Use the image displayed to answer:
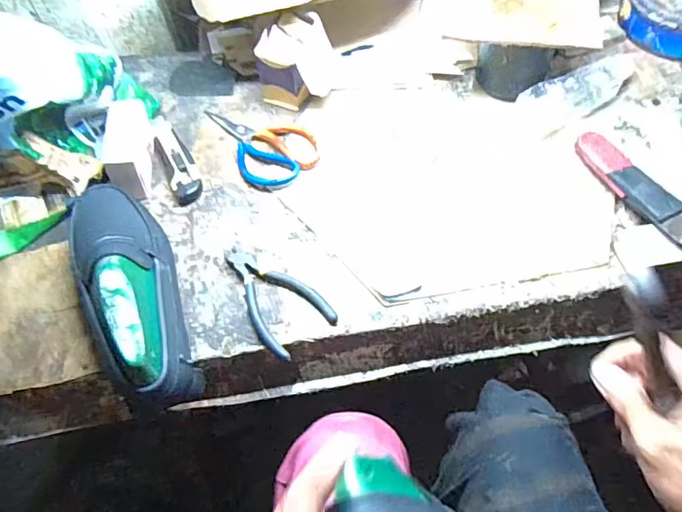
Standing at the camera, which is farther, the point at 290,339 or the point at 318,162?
the point at 318,162

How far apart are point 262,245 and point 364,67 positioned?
30.3 centimetres

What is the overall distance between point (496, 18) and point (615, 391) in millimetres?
503

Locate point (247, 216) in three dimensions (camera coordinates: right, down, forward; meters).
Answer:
(-0.112, -0.047, 0.605)

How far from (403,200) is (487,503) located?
1.087 ft

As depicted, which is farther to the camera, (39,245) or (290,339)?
(39,245)

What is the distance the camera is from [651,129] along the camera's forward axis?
639mm

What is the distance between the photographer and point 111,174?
583 mm

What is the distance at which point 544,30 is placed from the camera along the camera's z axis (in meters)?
0.609

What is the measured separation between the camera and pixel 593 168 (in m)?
0.595

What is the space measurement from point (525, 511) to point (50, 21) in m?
0.920

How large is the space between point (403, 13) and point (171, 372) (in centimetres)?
58.9

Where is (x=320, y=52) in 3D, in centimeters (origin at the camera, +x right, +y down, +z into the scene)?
(-2.7, -26.9, 66.8)

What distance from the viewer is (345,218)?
0.595 m

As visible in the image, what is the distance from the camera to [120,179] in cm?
58.7

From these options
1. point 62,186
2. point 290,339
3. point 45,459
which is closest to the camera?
point 290,339

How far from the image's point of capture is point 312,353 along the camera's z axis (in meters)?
0.539

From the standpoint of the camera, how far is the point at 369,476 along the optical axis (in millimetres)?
323

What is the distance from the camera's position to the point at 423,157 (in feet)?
2.069

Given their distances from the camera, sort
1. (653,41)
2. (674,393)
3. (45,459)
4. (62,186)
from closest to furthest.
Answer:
1. (674,393)
2. (62,186)
3. (653,41)
4. (45,459)

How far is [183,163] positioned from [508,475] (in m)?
0.504

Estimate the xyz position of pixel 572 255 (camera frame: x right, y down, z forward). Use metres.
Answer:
(0.252, 0.000, 0.550)

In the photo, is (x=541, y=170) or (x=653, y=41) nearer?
(x=541, y=170)
